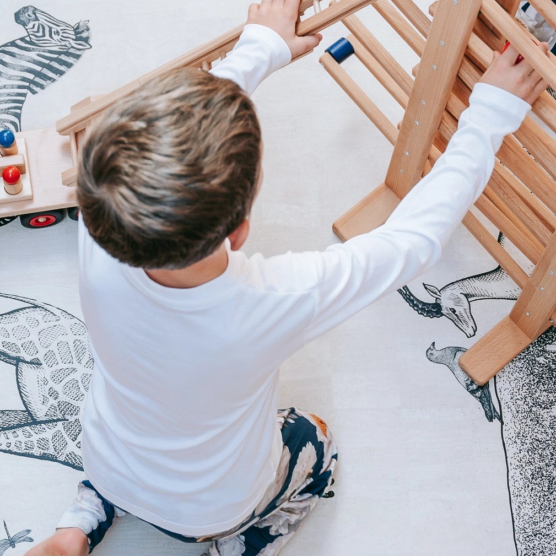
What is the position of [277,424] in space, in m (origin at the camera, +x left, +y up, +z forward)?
(0.00, -0.16, 1.21)

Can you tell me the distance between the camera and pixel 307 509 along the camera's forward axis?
1.35 metres

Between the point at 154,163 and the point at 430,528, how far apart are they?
0.81 meters

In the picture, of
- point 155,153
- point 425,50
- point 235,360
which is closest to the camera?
point 155,153

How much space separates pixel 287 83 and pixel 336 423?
1.61ft

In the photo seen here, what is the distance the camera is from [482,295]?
1490 millimetres

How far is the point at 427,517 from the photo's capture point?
55.7 inches

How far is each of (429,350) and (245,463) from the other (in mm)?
454

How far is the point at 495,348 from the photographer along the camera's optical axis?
4.73 ft

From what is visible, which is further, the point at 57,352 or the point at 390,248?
the point at 57,352

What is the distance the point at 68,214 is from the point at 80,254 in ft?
1.84

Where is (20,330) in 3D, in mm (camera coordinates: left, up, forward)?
(351, -71, 1442)

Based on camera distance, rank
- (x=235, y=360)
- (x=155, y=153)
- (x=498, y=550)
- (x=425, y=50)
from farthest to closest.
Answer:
(x=498, y=550) → (x=425, y=50) → (x=235, y=360) → (x=155, y=153)

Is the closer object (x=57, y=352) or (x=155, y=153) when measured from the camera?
(x=155, y=153)

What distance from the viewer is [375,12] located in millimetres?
1554

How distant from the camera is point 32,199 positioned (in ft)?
4.59

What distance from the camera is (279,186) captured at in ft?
4.95

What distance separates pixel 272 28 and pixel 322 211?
411 millimetres

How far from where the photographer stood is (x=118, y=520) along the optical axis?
138cm

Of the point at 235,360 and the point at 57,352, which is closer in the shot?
the point at 235,360

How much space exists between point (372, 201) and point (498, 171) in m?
0.25

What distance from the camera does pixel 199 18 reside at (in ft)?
5.12

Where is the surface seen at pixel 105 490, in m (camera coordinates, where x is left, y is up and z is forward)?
(0.19, -0.23, 1.19)
